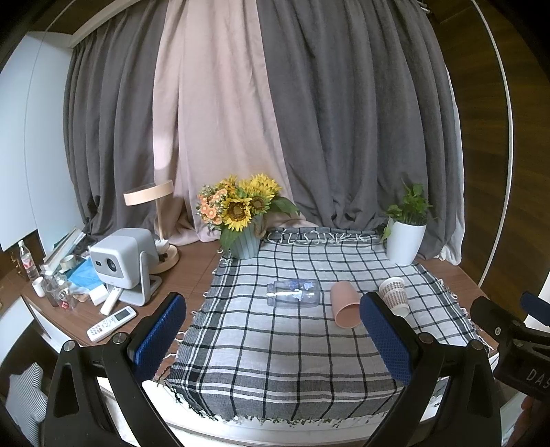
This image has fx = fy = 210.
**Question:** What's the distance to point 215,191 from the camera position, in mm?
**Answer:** 591 millimeters

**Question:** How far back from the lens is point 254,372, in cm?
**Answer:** 33.4 centimeters

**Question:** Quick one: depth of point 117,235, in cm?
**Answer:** 49.2 centimeters

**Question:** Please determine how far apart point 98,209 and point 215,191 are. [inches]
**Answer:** 28.7 inches

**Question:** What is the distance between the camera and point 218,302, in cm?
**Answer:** 51.7 centimeters

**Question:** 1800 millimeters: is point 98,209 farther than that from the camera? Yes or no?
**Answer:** No

